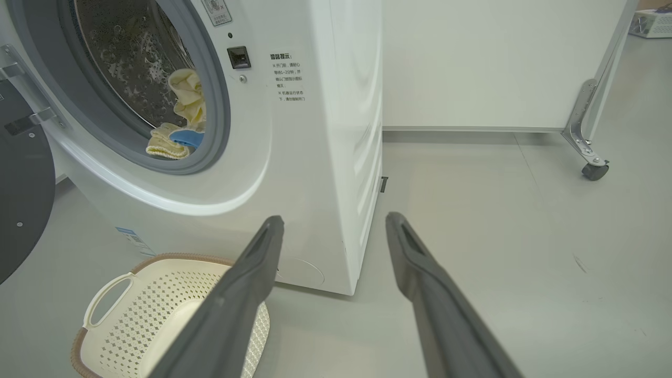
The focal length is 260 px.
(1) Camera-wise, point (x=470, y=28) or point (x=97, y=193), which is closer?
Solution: Point (x=97, y=193).
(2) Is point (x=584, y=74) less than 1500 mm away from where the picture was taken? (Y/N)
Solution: Y.
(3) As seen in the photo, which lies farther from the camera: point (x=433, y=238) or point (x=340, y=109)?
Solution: Point (x=433, y=238).
